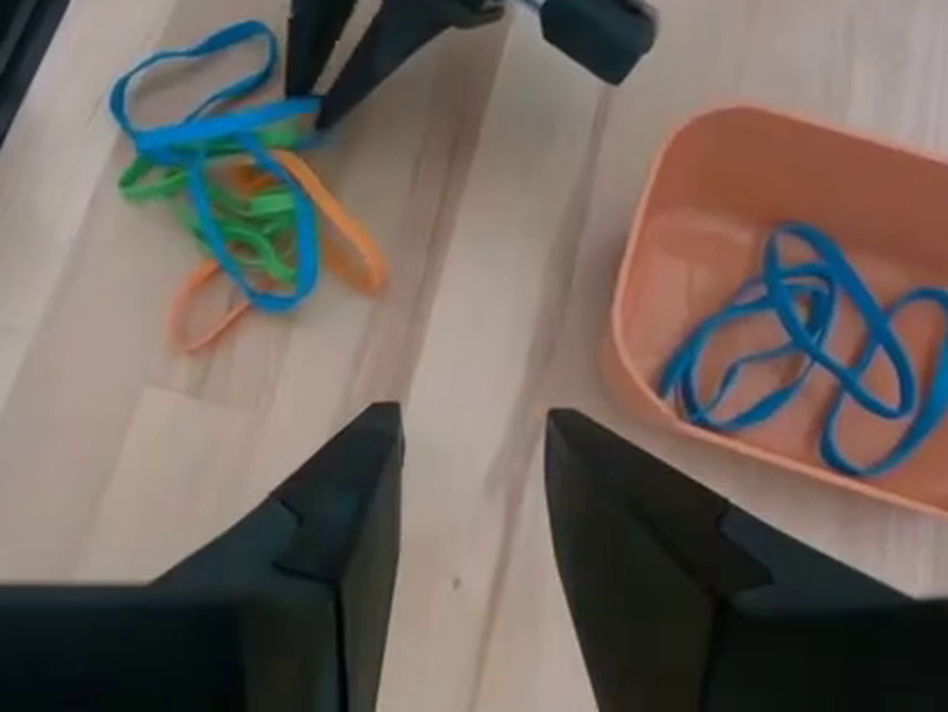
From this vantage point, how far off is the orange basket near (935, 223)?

That's 24 cm.

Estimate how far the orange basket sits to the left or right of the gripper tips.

Estimate: 17 cm right.

